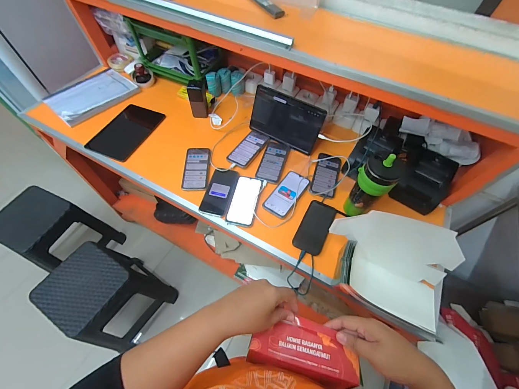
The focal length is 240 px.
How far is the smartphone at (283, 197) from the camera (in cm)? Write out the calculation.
Opposite edges: (300, 175), (271, 213)
Physical size across the view ≈ 15.0 cm
Size in the image = √((300 - 271)² + (213 - 175)²) = 48 px
Distance = focal length × physical size / size in the image = 240 × 15.0 / 48 = 75.0 cm
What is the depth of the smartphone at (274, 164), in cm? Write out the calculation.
Opposite edges: (279, 142), (266, 181)
Physical size across the view ≈ 14.0 cm
Size in the image = √((279 - 266)² + (181 - 142)²) = 41 px
Distance = focal length × physical size / size in the image = 240 × 14.0 / 41 = 82.0 cm
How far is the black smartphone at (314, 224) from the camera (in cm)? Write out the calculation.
Opposite edges: (325, 204), (303, 251)
Physical size across the view ≈ 15.3 cm
Size in the image = √((325 - 303)² + (251 - 204)²) = 52 px
Distance = focal length × physical size / size in the image = 240 × 15.3 / 52 = 70.6 cm
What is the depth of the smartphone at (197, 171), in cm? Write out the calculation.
Opposite edges: (198, 148), (193, 190)
Physical size across the view ≈ 14.2 cm
Size in the image = √((198 - 193)² + (190 - 148)²) = 42 px
Distance = focal length × physical size / size in the image = 240 × 14.2 / 42 = 81.1 cm
